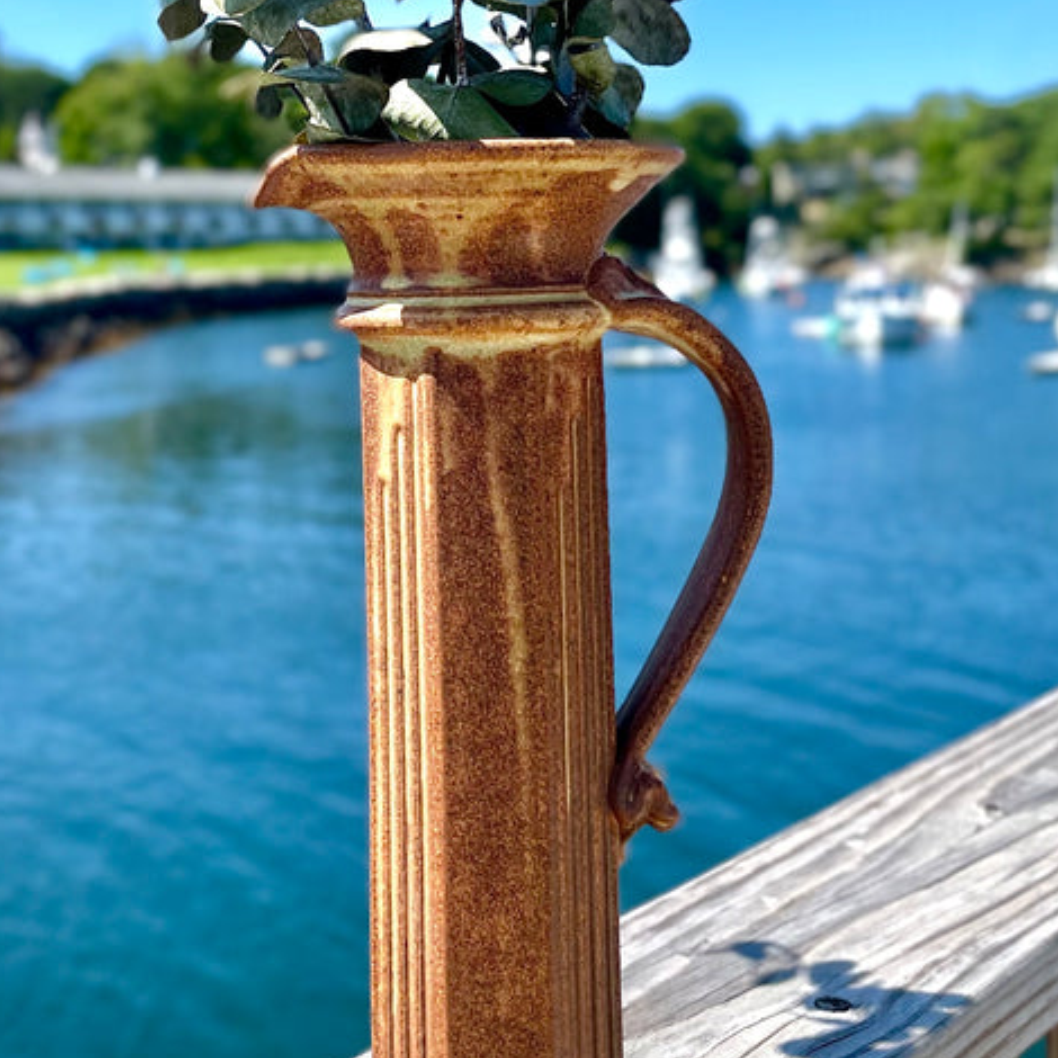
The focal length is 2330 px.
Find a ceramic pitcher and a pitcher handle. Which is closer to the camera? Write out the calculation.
Ceramic pitcher: at (507, 667), depth ≈ 61.4 cm
Pitcher handle: at (721, 536), depth ≈ 67.9 cm
Depths: 61.4 < 67.9
Answer: ceramic pitcher
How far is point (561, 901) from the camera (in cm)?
62.2
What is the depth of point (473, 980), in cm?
61.6
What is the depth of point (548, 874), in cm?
61.8
